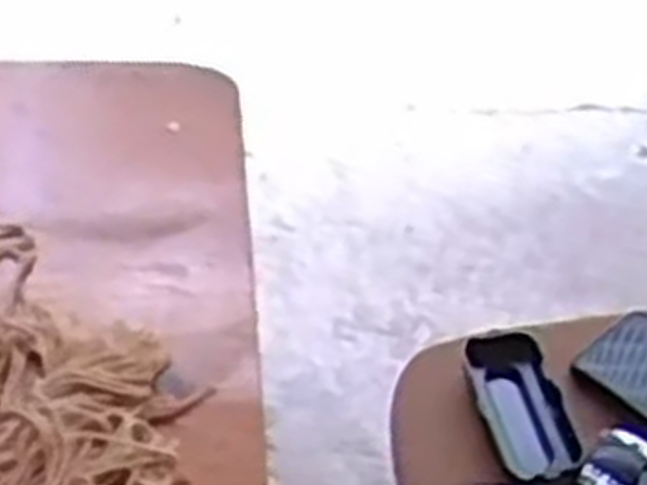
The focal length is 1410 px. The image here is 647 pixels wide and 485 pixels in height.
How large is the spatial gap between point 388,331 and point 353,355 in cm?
4.8

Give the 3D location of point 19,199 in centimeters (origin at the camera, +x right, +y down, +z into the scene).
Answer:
(-12.7, -1.8, 59.0)

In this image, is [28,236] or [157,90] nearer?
[28,236]

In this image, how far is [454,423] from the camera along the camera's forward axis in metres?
0.880

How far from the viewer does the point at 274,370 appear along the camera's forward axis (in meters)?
1.381

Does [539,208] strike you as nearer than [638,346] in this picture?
No

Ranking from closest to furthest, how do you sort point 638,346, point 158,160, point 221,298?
point 221,298, point 158,160, point 638,346

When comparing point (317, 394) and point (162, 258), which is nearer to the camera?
point (162, 258)

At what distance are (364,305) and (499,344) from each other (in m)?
0.563

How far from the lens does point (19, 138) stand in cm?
61.1

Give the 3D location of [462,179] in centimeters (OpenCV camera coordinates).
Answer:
(15.9, -7.3, 161.5)

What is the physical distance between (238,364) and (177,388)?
0.025m

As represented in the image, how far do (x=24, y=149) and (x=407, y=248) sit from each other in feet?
3.155

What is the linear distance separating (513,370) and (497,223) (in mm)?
657

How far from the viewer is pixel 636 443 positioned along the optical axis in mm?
863

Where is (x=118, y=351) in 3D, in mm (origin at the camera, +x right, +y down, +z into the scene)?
(-75, 40, 519)

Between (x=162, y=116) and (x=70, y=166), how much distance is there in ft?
0.156

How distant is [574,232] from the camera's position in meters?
1.569

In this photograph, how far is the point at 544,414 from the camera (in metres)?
0.881

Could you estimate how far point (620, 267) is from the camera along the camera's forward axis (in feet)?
5.066

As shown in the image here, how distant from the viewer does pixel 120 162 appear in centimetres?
61.1

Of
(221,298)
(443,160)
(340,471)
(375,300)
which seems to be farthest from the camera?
(443,160)

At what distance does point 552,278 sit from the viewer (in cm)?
150.7
